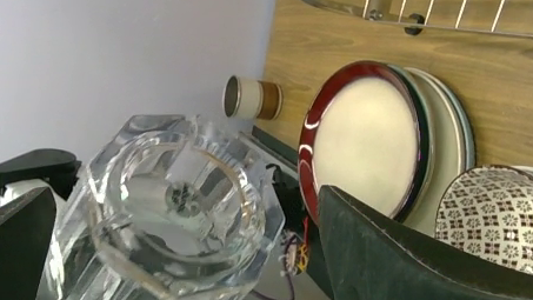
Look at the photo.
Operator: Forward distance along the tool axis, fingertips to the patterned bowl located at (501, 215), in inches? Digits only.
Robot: 3.7
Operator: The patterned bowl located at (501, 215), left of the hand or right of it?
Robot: right
